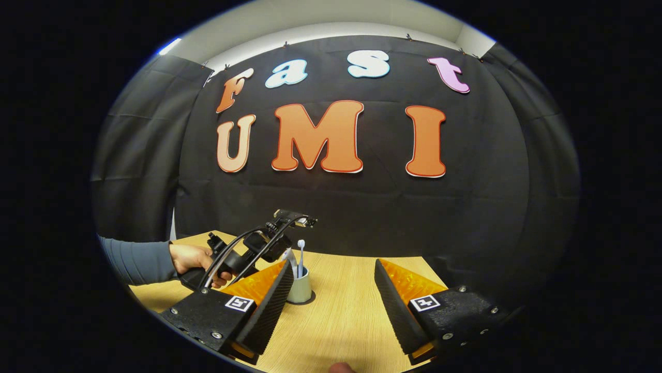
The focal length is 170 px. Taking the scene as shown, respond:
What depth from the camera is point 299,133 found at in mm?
585

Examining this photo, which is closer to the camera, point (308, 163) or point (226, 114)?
point (308, 163)

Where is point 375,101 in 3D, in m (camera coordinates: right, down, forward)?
(0.157, -0.367, 0.508)

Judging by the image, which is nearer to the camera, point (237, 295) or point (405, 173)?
point (237, 295)

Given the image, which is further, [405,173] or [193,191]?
[193,191]

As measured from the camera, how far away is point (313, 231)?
2.114 feet

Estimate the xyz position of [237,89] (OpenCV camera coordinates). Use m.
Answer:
(-0.568, -0.690, 0.691)

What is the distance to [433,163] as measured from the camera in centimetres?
48.3

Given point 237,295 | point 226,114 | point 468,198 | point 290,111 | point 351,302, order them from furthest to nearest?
point 226,114, point 290,111, point 468,198, point 351,302, point 237,295

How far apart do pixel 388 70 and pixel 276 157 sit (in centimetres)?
63.1

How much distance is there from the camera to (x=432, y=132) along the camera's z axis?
0.47m

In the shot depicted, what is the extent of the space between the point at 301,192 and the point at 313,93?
0.46 metres

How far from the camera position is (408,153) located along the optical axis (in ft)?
1.65

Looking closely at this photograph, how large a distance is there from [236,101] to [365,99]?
2.331 ft

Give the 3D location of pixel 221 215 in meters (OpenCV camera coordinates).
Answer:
(-0.611, 0.155, 0.761)

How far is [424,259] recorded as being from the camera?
0.54m

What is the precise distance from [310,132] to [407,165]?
1.207ft

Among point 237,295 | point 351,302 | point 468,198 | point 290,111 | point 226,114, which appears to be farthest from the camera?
point 226,114

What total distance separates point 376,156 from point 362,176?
90mm

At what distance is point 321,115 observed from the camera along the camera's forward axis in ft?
1.84

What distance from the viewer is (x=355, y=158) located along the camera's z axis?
0.55 meters

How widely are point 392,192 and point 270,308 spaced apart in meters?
0.53

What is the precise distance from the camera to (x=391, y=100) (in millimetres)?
493
